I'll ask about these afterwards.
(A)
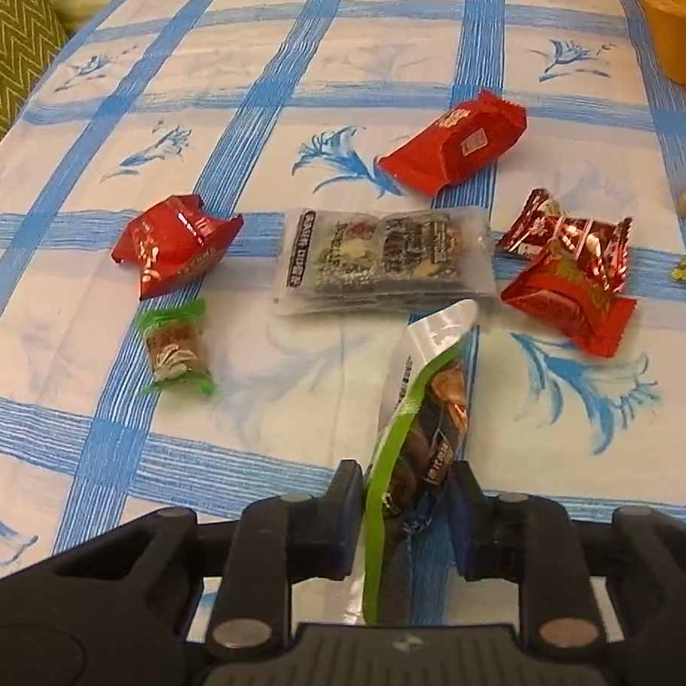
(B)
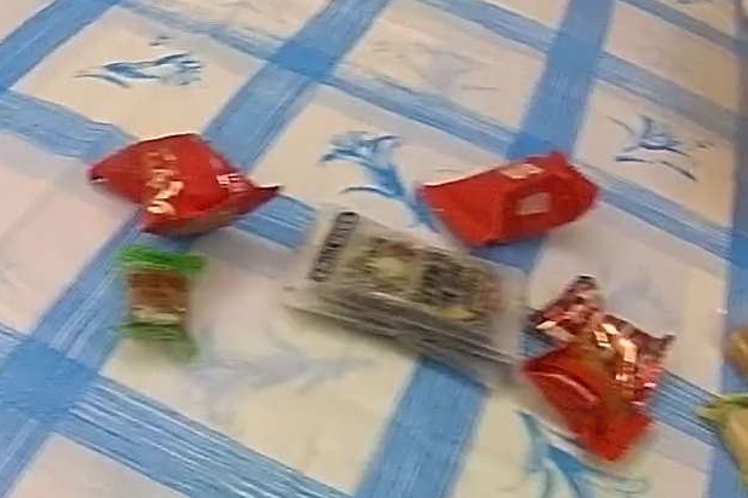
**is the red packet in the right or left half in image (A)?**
right

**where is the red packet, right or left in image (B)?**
right

